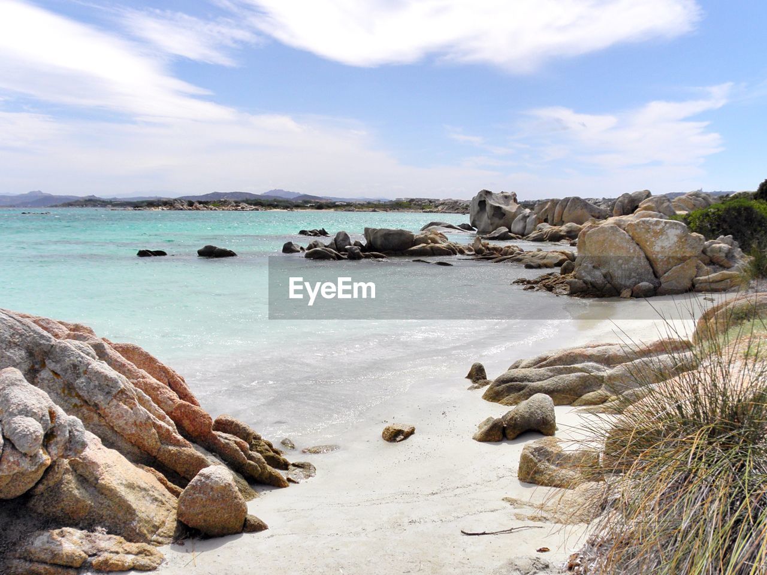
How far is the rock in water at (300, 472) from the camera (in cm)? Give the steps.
Opposite edges: (285, 472), (315, 472)
Physical size ≈ 33.0 cm
Size in pixels = 315 - 285 = 30 px
Focal length ≈ 580 px
Distance from the camera = focal length * physical size / size in pixels = 580 * 33.0 / 30 = 638.0 cm
